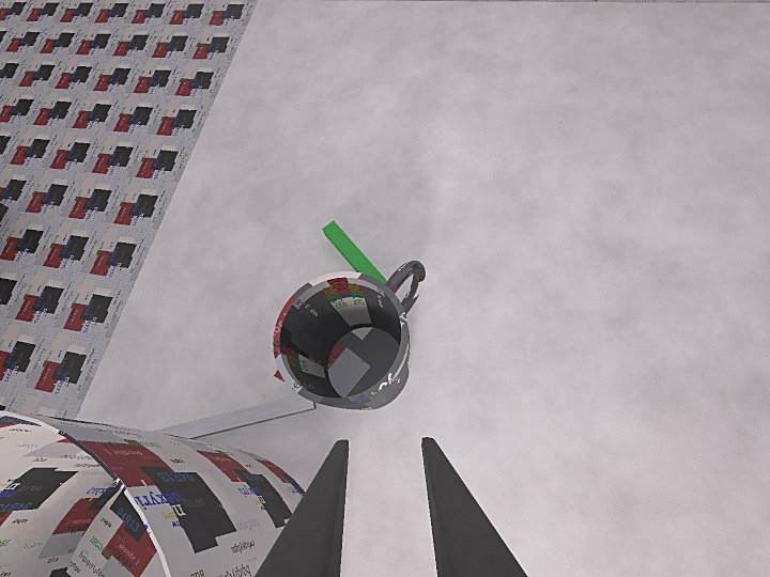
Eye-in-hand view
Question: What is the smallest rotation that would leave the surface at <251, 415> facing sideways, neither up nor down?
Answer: about 90°

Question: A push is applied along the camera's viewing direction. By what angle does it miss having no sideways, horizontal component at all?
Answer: about 23°

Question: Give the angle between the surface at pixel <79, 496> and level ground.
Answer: about 86°

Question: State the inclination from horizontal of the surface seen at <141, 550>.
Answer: about 0°

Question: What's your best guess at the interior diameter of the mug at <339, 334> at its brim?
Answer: about 8.2 cm

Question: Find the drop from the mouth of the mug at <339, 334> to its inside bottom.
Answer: about 9.6 cm

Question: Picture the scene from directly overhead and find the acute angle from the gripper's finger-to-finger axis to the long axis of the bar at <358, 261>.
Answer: about 53°

